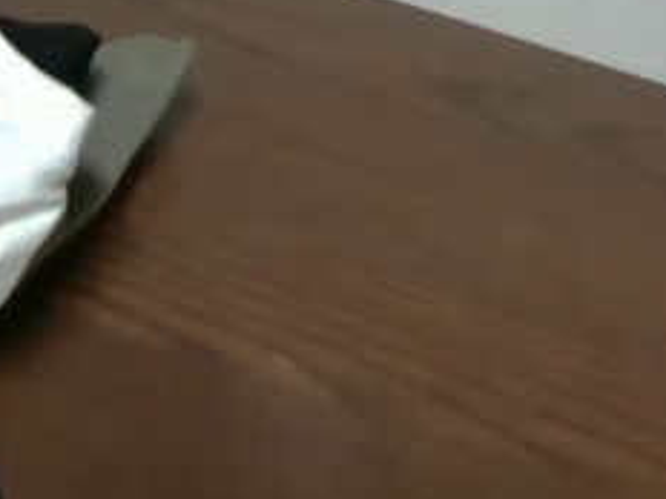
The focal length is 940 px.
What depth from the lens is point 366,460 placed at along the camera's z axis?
31.2 cm

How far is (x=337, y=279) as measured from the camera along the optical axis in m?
0.38

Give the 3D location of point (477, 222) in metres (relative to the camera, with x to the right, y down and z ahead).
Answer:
(0.068, -0.013, 0.429)

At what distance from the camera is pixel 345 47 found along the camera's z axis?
1.767 ft

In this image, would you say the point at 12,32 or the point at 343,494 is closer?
the point at 343,494

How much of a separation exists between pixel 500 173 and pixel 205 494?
0.24 m

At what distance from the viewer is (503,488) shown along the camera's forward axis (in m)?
0.31

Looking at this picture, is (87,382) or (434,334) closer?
(87,382)

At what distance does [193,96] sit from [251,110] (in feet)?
0.10

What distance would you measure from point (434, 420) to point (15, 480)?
0.440ft

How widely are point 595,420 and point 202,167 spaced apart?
198 mm

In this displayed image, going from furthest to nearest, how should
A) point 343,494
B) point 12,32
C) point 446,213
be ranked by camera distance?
point 446,213, point 12,32, point 343,494

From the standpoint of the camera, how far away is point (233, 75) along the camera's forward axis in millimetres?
488

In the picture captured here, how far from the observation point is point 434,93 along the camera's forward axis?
51.7 centimetres

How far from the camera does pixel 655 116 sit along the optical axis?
0.56m

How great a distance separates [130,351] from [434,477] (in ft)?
0.36

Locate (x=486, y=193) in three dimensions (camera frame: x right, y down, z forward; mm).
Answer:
(75, -27, 448)

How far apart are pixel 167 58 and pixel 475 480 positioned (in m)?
0.23

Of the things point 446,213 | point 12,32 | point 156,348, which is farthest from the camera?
point 446,213

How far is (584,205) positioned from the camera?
459 mm

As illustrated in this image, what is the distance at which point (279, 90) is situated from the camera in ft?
1.59

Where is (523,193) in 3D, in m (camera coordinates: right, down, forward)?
(0.095, -0.028, 0.455)

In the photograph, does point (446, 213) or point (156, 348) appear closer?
point (156, 348)
